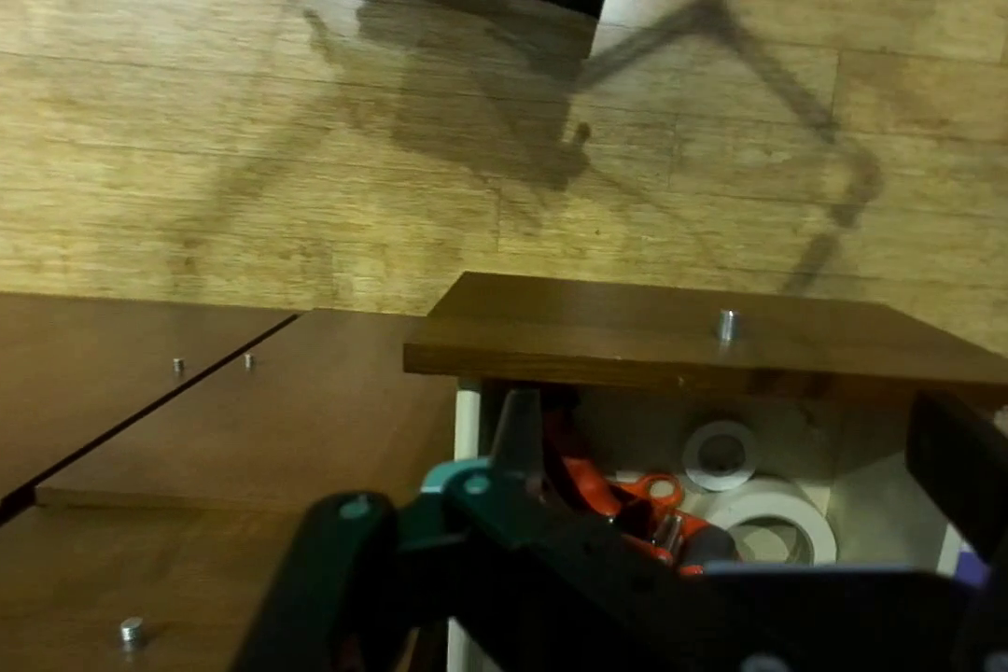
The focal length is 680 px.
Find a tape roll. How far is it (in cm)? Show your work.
Location: (721, 444)
Endpoints: (683, 455), (756, 455)
Apparent span = 756 - 683 = 73 px
Actual span ~ 5.8 cm
Depth = focal length * actual span / apparent span = 680 * 5.8 / 73 = 54.0 cm
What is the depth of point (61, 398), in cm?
79.4
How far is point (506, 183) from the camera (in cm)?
129.8
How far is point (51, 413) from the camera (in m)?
0.750
